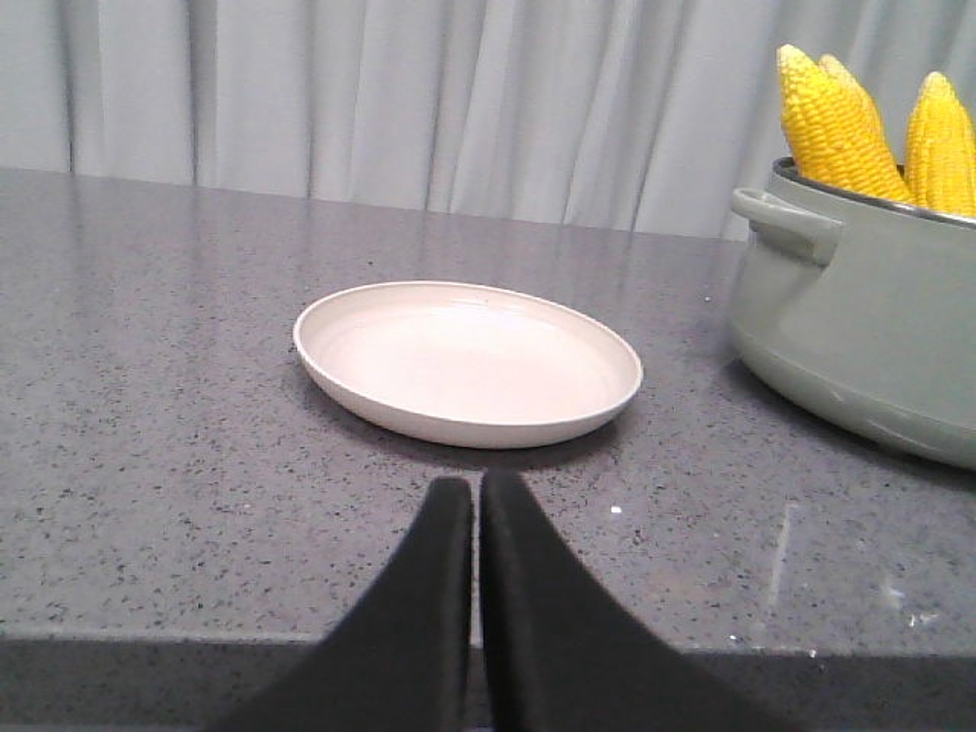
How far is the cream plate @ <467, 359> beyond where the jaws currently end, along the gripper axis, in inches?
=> 12.7 in
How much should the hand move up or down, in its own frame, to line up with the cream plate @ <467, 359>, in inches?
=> 4.4 in down
